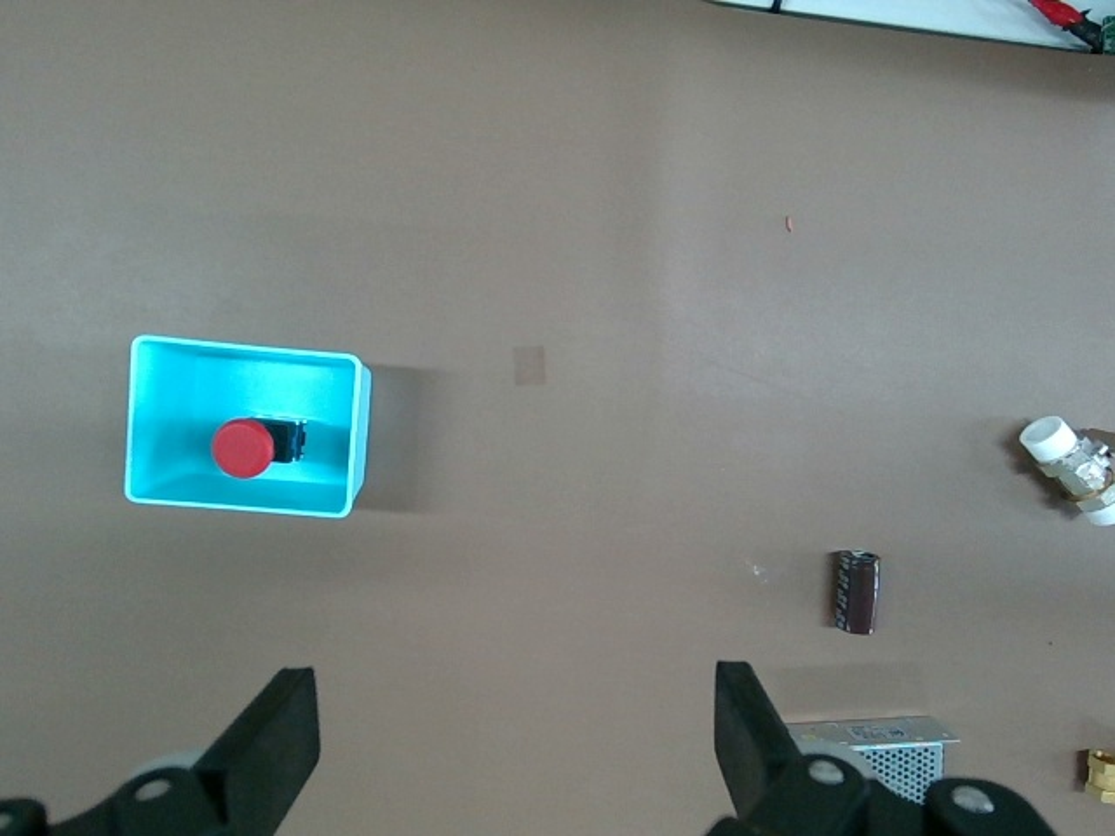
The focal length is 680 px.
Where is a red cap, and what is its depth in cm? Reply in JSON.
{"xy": [241, 443], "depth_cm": 42.8}
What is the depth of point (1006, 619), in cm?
56.4
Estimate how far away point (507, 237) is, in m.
0.506
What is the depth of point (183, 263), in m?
0.489
